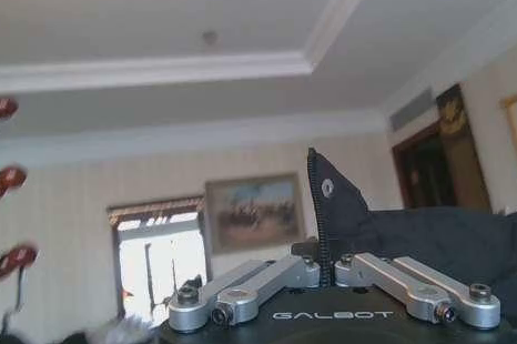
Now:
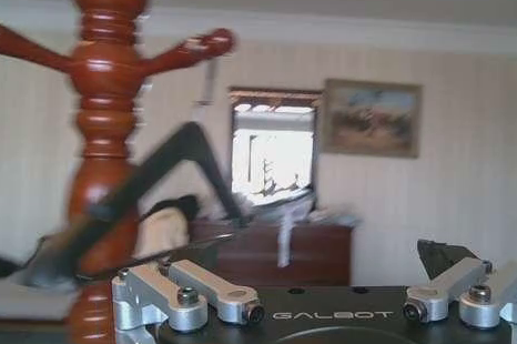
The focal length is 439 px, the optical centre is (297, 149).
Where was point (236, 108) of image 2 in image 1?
[119, 227]
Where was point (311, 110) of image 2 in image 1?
[196, 215]
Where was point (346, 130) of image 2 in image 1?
[234, 228]
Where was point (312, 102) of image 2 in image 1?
[195, 207]
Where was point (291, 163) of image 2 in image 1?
[184, 273]
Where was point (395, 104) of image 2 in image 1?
[276, 194]
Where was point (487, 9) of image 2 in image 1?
[338, 98]
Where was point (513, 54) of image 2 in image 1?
[369, 131]
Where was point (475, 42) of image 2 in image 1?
[335, 126]
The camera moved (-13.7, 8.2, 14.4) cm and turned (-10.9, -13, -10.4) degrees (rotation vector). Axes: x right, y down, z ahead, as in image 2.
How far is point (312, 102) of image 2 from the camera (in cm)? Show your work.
Same point in image 1: (195, 207)
Lens distortion: small
Corrected for the turn = (195, 207) rotated by (10.9, 13, 10.4) degrees = (295, 113)
Disparity in x = 295 - 312 = -17 px
Pixels from centre = 295 - 297 = -2 px
Depth = (focal length × move right - pixels from centre × move ahead) / disparity = (439 × (-13.7) - (-2) × 14.4) / (-17) = (-6014.3 - (-28.8)) / (-17) = -5985.5 / (-17) = 352.1 cm
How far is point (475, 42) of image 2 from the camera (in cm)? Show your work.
Same point in image 1: (335, 126)
Lens distortion: small
Corrected for the turn = (335, 126) rotated by (10.9, 13, 10.4) degrees = (453, 55)
Disparity in x = 453 - 475 = -22 px
Pixels from centre = 453 - 297 = 156 px
Depth = (focal length × move right - pixels from centre × move ahead) / disparity = (439 × (-13.7) - 156 × 14.4) / (-22) = (-6014.3 - 2246.4) / (-22) = -8260.7 / (-22) = 375.5 cm
